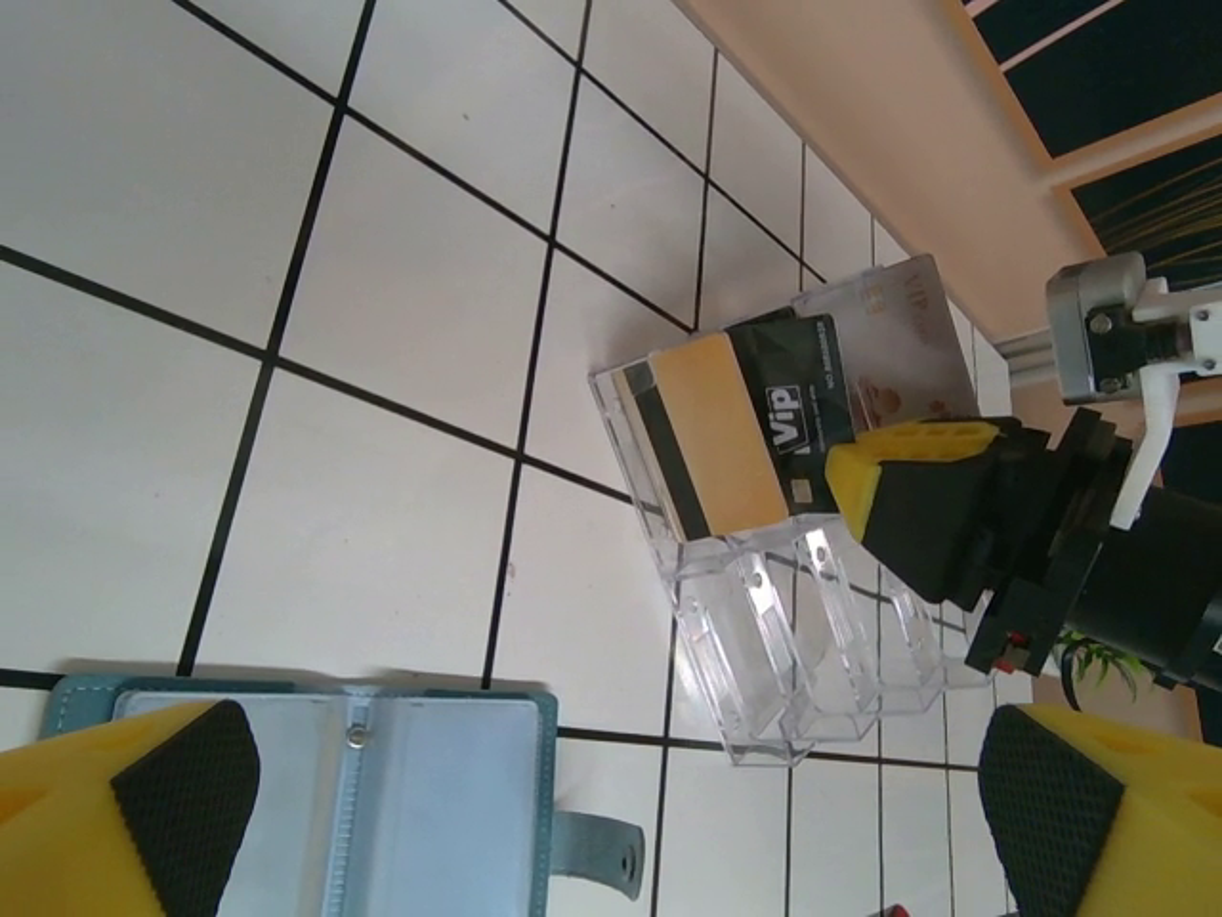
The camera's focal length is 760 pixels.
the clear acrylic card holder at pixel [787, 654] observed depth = 15.8in
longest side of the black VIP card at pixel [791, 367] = 3.3in
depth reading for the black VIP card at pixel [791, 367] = 12.5in
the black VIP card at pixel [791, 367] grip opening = 1.5in
